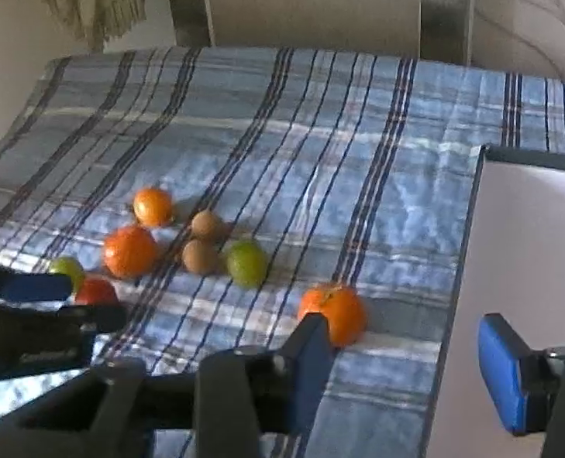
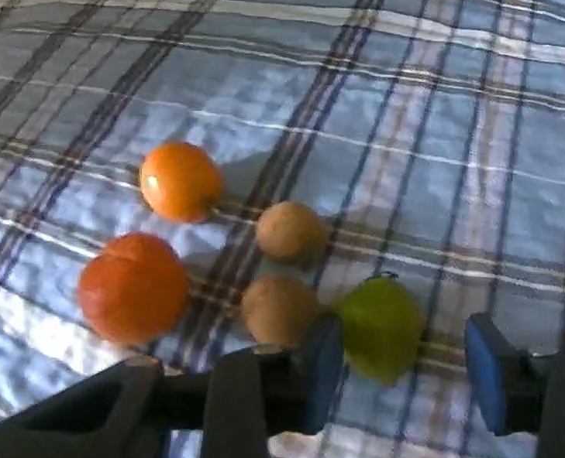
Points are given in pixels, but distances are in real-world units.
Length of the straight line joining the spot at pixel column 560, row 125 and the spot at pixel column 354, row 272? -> about 12.0 cm
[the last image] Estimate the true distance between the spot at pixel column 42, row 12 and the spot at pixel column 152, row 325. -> about 30.0 cm
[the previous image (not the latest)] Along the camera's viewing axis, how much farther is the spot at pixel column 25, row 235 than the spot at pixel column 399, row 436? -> about 18.4 cm
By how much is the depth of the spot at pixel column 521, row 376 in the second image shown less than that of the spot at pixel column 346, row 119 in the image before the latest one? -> 44.4 cm
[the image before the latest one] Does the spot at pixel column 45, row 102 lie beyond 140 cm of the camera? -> no
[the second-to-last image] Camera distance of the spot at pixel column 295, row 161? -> about 49.6 cm
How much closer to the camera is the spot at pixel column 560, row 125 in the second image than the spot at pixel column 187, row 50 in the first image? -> 38.3 cm
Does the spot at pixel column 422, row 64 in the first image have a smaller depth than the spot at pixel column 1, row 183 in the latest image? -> no
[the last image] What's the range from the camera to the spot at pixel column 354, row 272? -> about 20.7 cm
